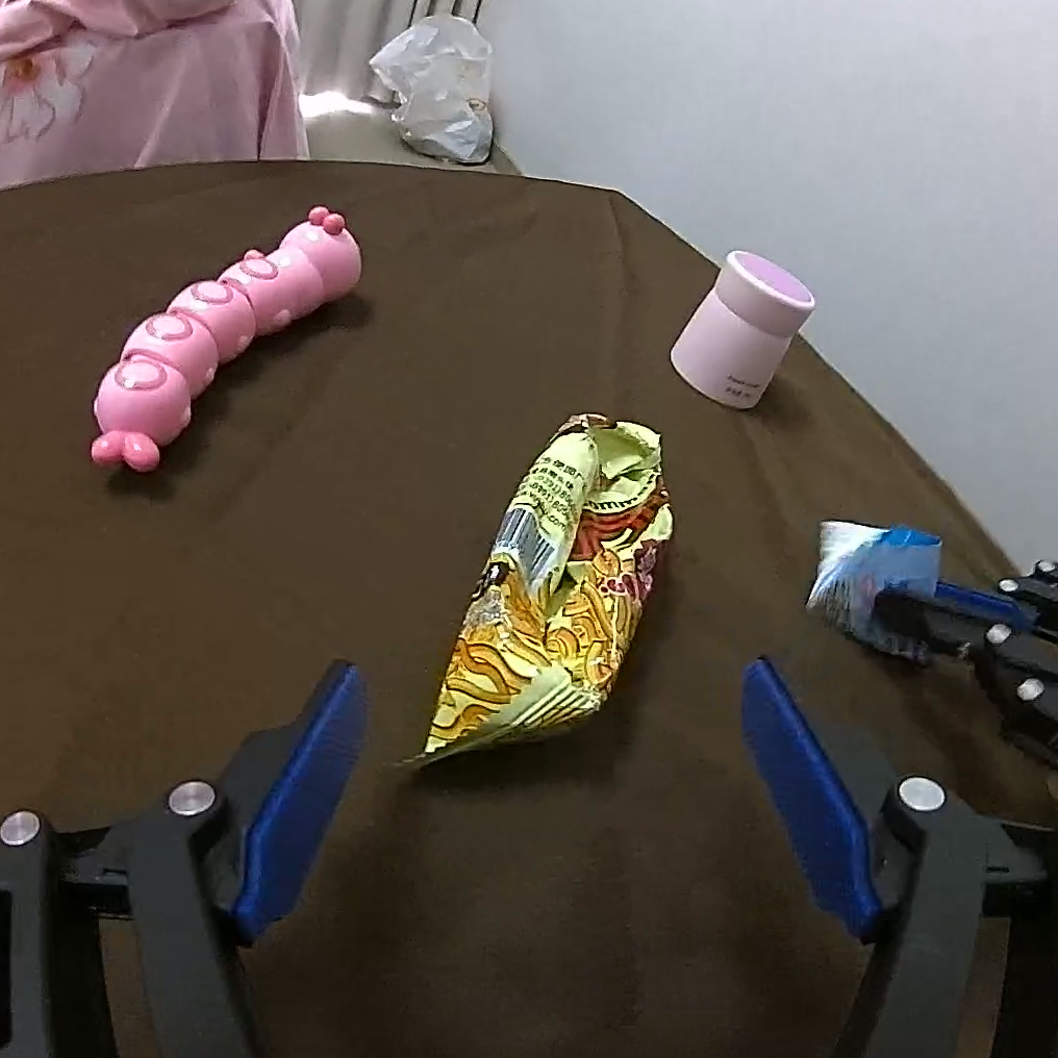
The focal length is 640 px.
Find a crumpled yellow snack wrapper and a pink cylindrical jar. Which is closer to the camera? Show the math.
Crumpled yellow snack wrapper: at (557, 587), depth ≈ 16.0 cm
Pink cylindrical jar: at (739, 326), depth ≈ 28.7 cm
Depths: 16.0 < 28.7
Closer: crumpled yellow snack wrapper
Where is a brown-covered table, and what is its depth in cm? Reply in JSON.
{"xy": [38, 629], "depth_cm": 12.1}
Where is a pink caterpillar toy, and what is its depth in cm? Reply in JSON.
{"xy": [224, 334], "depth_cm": 19.1}
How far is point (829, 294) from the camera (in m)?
0.821
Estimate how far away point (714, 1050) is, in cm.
11.1
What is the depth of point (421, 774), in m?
0.140
